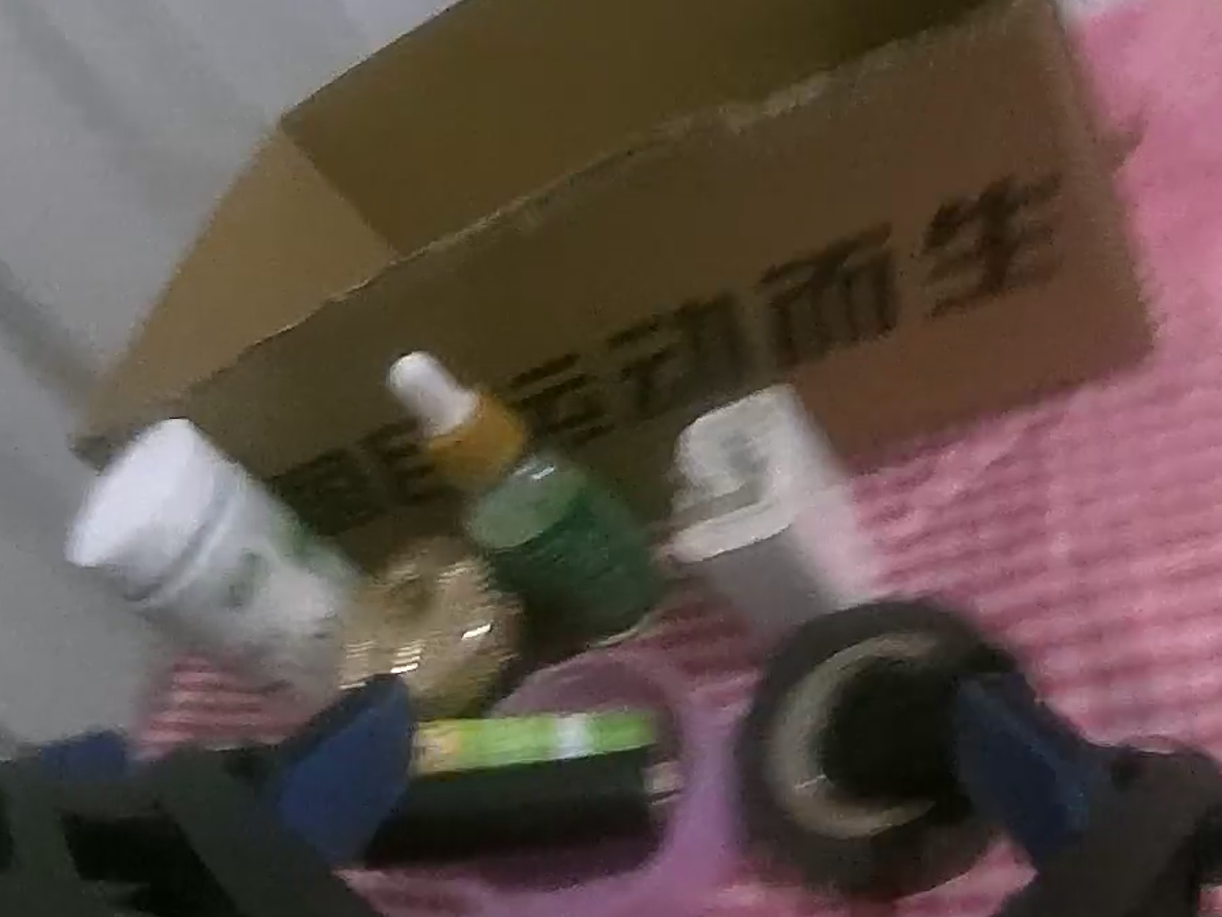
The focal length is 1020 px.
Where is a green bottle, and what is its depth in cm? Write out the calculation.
Position in the image: (562, 541)
Opposite edges: (468, 535), (560, 454)
Size in the image = sqrt((560 - 468)**2 + (535 - 454)**2) = 123 px
Real size ~ 3.1 cm
Distance from the camera = focal length * real size / size in the image = 1020 * 3.1 / 123 = 25.7 cm
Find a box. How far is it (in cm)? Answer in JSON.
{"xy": [775, 122], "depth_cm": 20.0}
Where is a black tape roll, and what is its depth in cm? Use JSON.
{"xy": [850, 793], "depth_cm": 20.2}
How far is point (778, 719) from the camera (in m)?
0.222
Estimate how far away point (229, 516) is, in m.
0.258
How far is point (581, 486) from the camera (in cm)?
25.3
